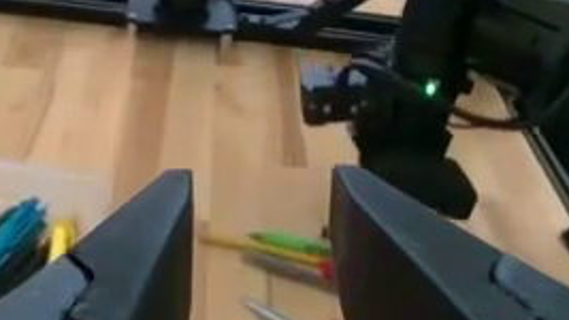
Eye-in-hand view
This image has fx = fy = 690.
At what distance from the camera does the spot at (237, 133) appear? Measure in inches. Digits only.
25.7
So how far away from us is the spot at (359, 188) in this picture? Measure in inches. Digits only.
3.9
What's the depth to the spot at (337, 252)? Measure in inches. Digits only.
4.1
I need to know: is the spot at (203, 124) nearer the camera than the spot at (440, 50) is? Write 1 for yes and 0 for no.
0
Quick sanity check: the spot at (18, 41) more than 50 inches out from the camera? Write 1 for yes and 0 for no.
0
